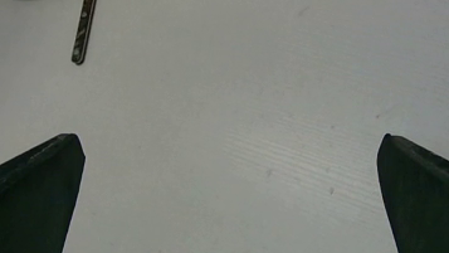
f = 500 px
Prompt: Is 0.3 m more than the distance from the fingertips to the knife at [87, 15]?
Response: No

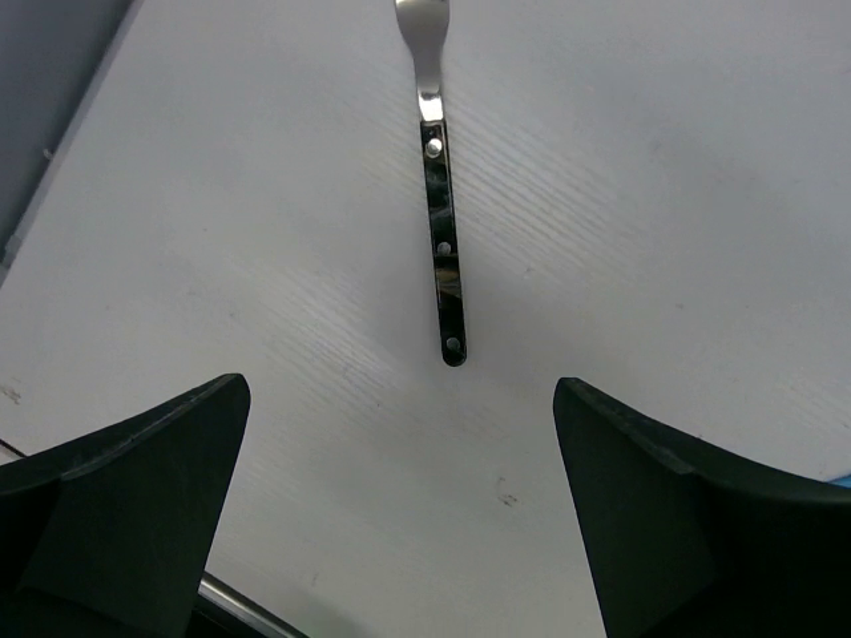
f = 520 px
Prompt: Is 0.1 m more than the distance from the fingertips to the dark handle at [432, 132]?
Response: No

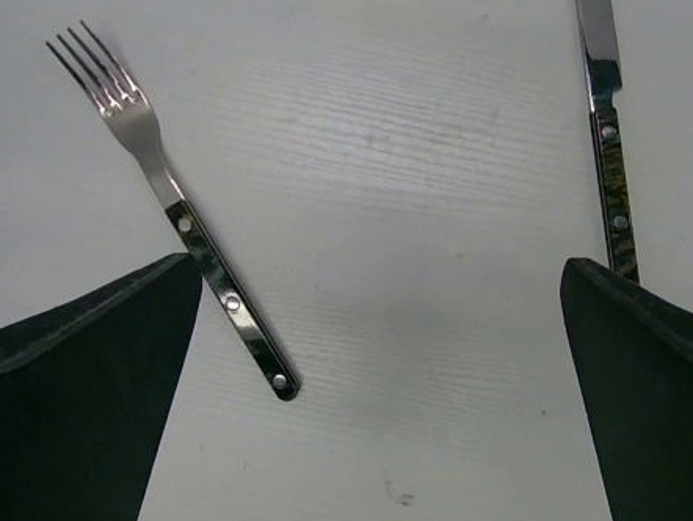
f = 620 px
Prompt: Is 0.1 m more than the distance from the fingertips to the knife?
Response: No

